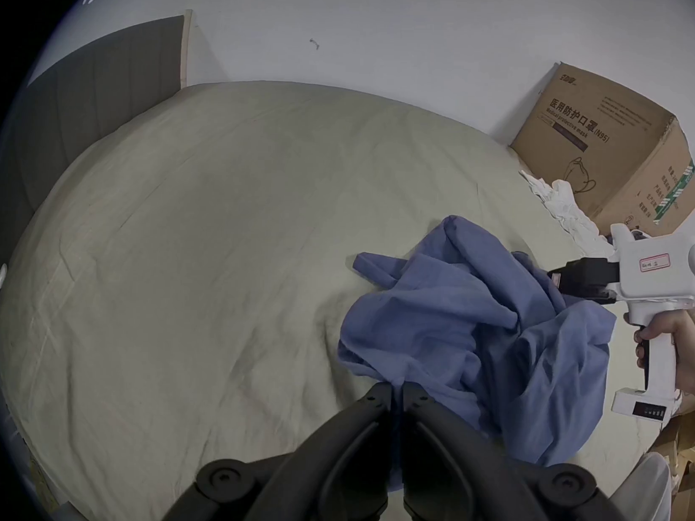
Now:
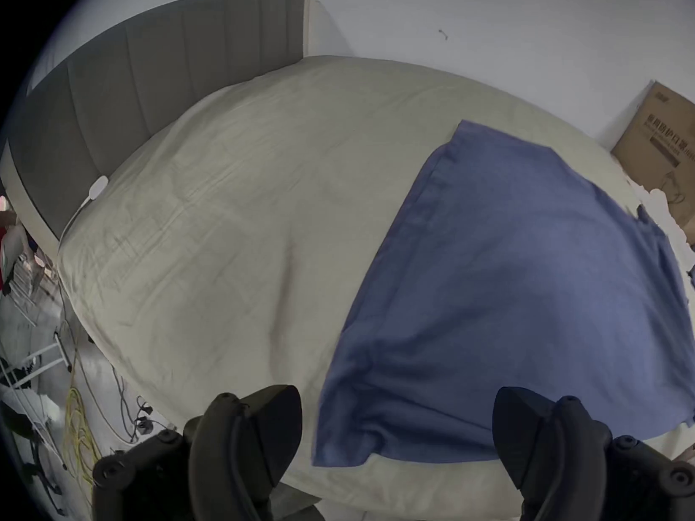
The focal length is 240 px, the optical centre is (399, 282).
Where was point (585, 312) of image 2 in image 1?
hidden
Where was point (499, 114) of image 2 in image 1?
[341, 126]
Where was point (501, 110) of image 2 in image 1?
[350, 120]
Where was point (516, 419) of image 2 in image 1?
on the gripper
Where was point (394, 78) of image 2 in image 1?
[237, 106]
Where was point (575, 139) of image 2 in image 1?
[454, 138]
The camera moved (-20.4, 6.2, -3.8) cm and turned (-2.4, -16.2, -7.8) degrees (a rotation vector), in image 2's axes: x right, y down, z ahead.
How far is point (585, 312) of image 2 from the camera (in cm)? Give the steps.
Match in image 1: hidden, so can't triangulate
Depth by eye ≈ 20.1 cm
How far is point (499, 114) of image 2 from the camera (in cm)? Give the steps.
Match in image 1: (341, 126)
Lens distortion: too large to triangulate
Depth by eye ≈ 47.3 cm
